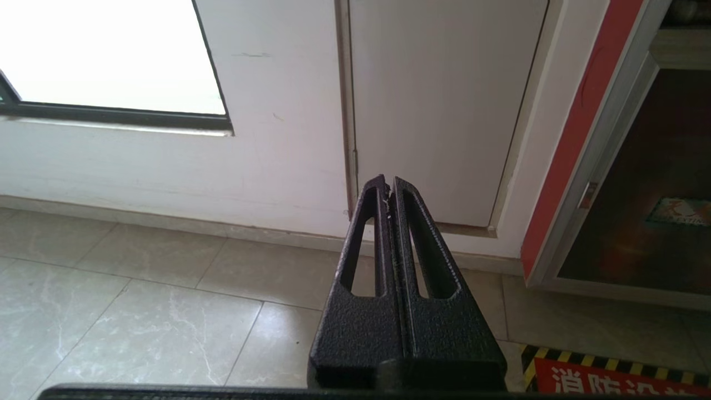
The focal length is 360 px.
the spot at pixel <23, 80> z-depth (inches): 55
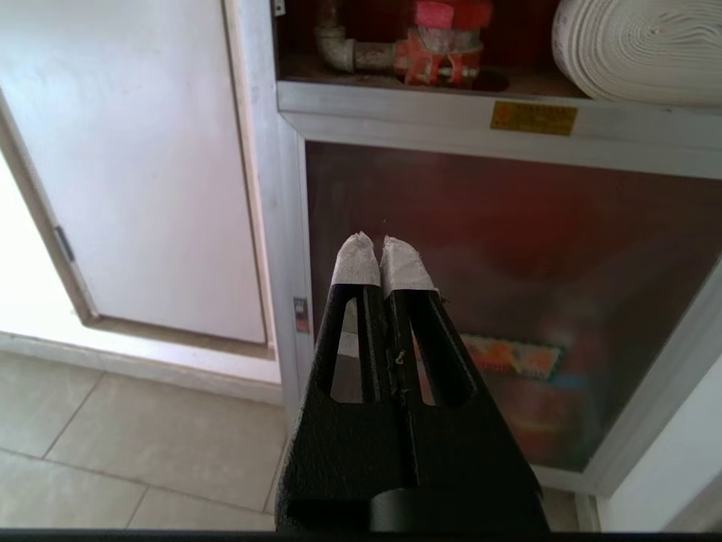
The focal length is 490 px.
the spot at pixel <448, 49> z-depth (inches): 23
